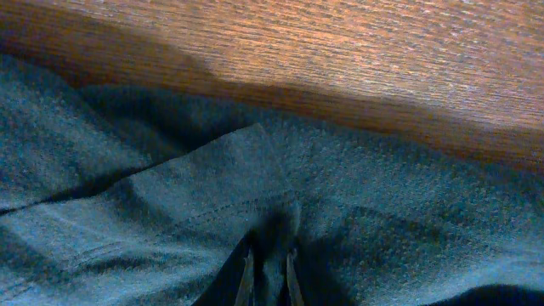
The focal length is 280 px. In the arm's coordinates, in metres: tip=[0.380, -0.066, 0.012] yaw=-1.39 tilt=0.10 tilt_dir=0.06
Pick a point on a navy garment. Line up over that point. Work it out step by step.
Navy garment: pixel (148, 171)
Spot straight below the gripper: (270, 250)
Gap right in the picture ≈ -0.040 m
Gap up in the picture ≈ 0.028 m
Picture right, in the arm's axes = (cos(yaw), sin(yaw)) = (cos(-1.39), sin(-1.39)) = (0.180, -0.984)
Picture up, in the arm's axes = (-sin(yaw), cos(yaw)) = (0.984, 0.180)
Move = gap right * picture right + gap up * picture up = -0.040 * (0.180, -0.984) + 0.028 * (0.984, 0.180) = (0.020, 0.044) m
Goal = tip + move = (0.380, -0.066) + (0.020, 0.044) = (0.400, -0.022) m
Length of the move = sqrt(0.020^2 + 0.044^2) = 0.048 m
Lined up before moving (within 0.02 m)? 0.048 >= 0.02, so no
